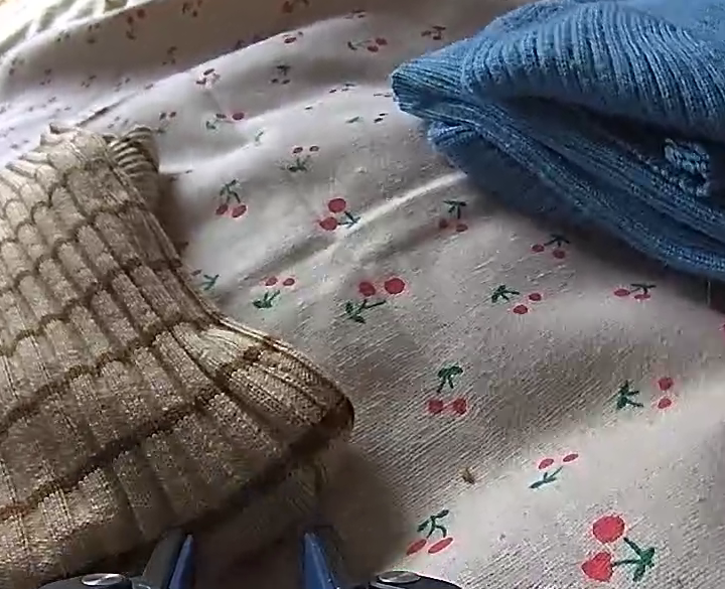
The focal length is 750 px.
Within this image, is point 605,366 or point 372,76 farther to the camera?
point 372,76

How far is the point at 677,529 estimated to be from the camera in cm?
12.3

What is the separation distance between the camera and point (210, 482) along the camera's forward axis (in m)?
0.16

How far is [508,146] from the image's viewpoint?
21.2cm

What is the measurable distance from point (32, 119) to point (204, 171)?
0.19 meters

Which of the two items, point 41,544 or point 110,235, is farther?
point 110,235

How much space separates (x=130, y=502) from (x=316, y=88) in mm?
216

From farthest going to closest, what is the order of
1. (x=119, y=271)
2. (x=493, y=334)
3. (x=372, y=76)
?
(x=372, y=76)
(x=119, y=271)
(x=493, y=334)

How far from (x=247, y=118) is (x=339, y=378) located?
0.17 metres

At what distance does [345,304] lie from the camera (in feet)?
0.68

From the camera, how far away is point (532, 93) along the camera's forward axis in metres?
0.20

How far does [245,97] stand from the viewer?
329 millimetres

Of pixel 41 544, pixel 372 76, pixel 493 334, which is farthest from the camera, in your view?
pixel 372 76

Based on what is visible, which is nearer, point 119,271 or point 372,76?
point 119,271

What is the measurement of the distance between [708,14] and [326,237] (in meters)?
0.14

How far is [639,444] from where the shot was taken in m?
0.15

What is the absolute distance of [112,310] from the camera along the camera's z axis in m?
0.21

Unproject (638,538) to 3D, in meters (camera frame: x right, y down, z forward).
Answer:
(0.051, 0.042, 0.124)

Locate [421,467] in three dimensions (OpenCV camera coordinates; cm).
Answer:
(1.4, 4.0, 17.1)

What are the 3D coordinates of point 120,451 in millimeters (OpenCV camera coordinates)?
(-59, 38, 173)

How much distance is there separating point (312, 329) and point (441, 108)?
0.281 feet

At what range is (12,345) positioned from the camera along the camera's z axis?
0.21 metres

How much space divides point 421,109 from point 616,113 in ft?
0.27
